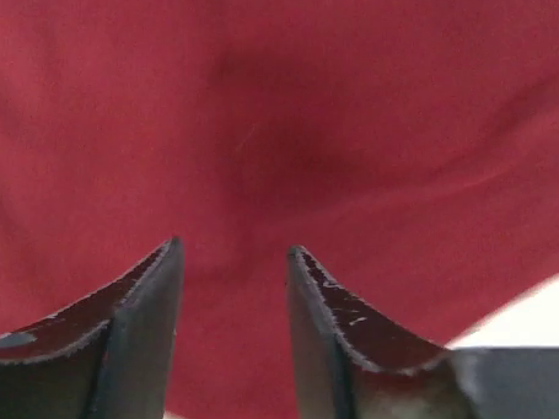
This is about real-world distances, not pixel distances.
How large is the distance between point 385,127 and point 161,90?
0.345 ft

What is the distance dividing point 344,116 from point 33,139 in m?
0.137

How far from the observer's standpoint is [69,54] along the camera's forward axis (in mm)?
189

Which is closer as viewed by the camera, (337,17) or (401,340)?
(401,340)

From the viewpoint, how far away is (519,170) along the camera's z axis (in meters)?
0.256

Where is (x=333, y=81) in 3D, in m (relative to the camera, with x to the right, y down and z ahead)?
(0.024, -0.058, 0.218)

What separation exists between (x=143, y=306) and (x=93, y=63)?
0.134 meters

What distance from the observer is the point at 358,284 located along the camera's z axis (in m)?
0.251

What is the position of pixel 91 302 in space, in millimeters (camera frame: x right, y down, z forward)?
(-37, 19, 94)

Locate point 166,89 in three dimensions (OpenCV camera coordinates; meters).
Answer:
(-0.048, -0.051, 0.201)

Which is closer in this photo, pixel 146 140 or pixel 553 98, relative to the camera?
pixel 146 140

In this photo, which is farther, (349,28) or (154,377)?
(349,28)

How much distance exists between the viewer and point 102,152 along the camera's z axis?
20.2 centimetres

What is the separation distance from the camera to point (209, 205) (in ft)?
0.721

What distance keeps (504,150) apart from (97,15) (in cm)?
20.4

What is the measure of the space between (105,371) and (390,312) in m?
0.208

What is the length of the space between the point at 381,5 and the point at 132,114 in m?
0.121

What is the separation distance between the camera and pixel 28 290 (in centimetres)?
21.1

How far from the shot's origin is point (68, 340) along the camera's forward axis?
73 millimetres

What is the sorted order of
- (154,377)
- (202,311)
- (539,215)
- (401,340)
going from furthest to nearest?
(539,215)
(202,311)
(154,377)
(401,340)

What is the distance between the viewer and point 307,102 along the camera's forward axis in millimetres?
218

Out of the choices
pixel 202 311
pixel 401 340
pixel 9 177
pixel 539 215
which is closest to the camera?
pixel 401 340

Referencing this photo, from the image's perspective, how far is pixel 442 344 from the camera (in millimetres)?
275
